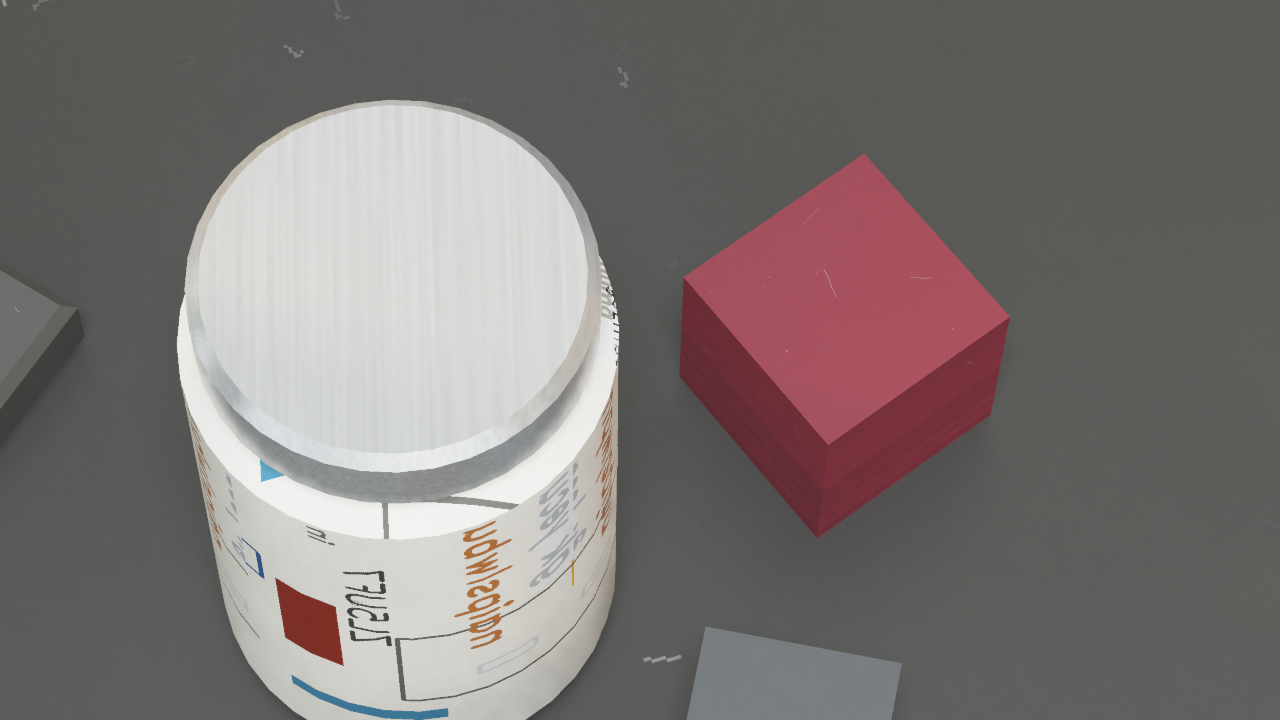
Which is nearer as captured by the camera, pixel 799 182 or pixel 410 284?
pixel 410 284

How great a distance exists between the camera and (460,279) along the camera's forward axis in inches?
24.86

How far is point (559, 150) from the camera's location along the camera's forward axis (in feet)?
2.52

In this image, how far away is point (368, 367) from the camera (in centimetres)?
62.5

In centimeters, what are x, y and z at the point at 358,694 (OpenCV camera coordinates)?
(-4.5, 5.3, 69.4)

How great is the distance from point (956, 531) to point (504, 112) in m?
0.11

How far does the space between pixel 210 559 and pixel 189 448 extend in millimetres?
21

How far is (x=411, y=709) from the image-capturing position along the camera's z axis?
2.288ft

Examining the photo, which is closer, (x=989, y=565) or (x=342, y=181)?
(x=342, y=181)

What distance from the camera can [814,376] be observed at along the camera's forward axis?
70.8 centimetres

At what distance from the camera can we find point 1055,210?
0.77 meters

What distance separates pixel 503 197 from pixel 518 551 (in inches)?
2.15

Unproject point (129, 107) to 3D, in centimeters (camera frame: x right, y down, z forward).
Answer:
(-9.0, -4.5, 77.2)

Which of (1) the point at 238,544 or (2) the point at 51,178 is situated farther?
(2) the point at 51,178

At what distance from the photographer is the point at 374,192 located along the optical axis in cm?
63.7

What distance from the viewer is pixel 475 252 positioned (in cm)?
63.3

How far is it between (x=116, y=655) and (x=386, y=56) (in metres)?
0.12
